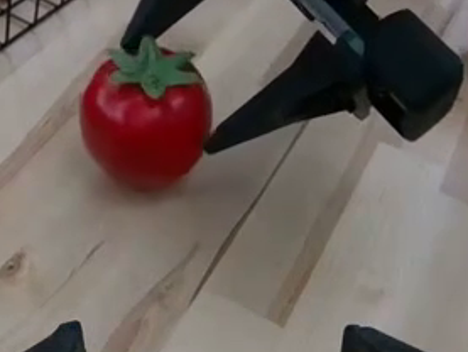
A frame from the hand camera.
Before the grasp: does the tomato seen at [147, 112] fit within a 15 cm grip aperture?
Yes

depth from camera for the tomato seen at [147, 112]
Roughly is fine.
26 cm

